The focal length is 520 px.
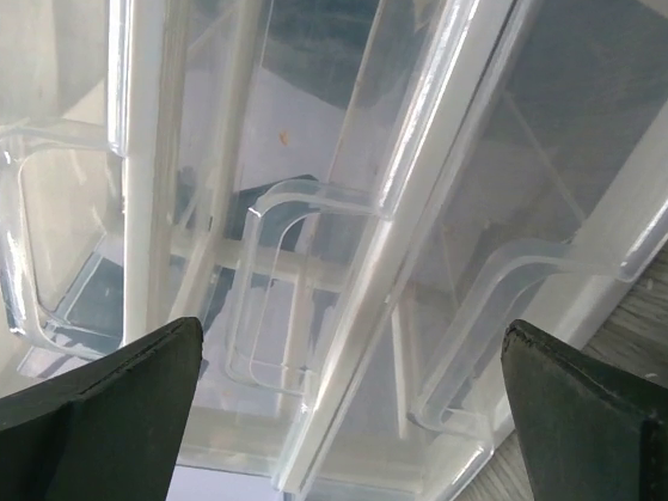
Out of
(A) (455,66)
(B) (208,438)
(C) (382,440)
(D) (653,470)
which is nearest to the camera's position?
(D) (653,470)

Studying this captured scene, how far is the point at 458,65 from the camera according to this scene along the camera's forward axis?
10.3cm

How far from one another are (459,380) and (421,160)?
0.096 meters

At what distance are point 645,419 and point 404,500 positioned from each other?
175 mm

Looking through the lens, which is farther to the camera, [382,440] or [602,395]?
[382,440]

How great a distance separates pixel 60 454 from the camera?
0.267 feet

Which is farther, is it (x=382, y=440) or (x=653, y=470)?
(x=382, y=440)

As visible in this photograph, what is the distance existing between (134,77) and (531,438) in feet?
0.398

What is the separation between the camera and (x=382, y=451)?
0.714ft

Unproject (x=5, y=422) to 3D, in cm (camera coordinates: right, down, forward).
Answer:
(-4.7, 2.5, 7.6)

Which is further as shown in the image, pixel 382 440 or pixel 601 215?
pixel 382 440

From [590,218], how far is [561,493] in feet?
0.281

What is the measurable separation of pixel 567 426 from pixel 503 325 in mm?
67

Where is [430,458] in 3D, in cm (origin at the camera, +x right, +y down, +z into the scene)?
(4.2, 9.1, 22.0)

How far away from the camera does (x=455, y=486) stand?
0.677ft

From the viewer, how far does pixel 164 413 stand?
0.123 m

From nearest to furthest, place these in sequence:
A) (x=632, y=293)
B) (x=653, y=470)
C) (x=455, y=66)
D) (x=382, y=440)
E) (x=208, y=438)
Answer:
(x=653, y=470)
(x=455, y=66)
(x=632, y=293)
(x=208, y=438)
(x=382, y=440)

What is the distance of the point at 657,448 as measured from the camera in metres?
0.070

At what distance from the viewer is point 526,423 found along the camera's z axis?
0.410 ft

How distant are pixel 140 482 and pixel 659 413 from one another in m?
0.100

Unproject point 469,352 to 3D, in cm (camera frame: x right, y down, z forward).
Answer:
(4.6, 3.5, 17.3)

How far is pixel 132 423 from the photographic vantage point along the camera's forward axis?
0.347ft

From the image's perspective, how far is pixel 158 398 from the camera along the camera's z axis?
0.393 feet
